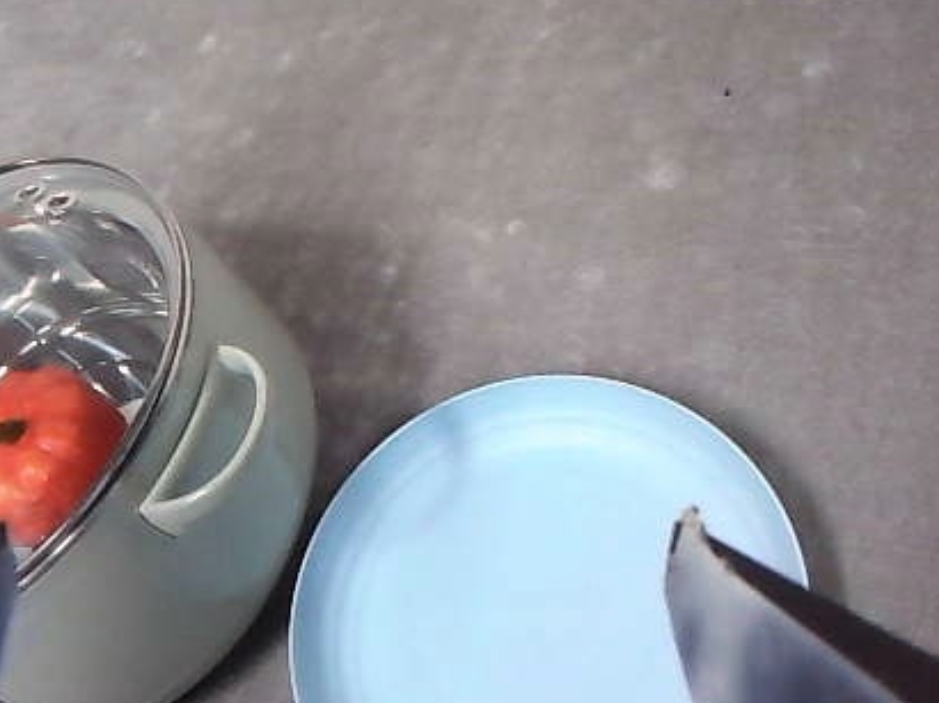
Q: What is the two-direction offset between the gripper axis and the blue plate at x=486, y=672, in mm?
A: right: 57 mm, down: 193 mm
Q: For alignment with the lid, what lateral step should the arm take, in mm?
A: left: 150 mm
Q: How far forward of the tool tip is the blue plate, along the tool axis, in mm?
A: ~218 mm
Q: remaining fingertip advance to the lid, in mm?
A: ~375 mm
